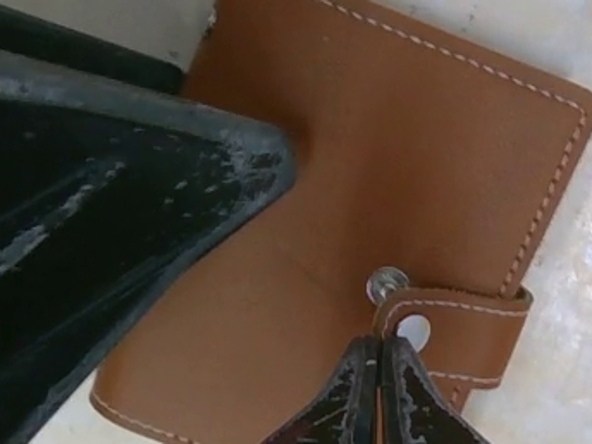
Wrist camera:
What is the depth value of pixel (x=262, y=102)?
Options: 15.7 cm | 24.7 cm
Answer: 15.7 cm
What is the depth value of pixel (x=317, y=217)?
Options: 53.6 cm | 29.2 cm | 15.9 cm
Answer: 15.9 cm
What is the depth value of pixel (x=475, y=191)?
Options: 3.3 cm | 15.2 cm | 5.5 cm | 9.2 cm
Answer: 15.2 cm
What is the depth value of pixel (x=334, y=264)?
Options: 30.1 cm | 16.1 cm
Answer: 16.1 cm
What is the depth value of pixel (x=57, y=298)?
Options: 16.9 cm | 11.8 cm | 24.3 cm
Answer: 11.8 cm
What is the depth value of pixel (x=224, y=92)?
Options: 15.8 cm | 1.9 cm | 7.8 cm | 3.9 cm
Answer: 15.8 cm
